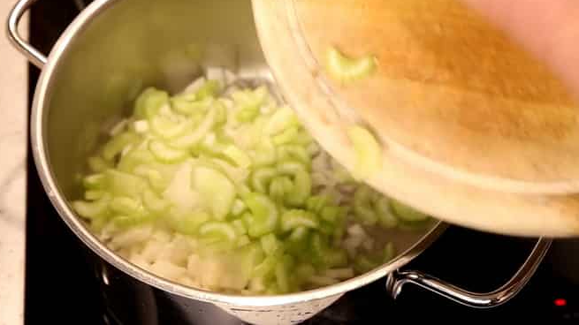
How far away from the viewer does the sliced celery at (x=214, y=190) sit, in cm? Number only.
65.4
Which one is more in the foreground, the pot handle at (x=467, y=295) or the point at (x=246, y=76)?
pot handle at (x=467, y=295)
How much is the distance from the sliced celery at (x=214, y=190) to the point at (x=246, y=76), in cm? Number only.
12.5
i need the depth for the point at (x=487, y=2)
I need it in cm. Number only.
46.5
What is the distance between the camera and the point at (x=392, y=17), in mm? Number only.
511
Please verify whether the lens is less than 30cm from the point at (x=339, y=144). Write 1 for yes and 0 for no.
0
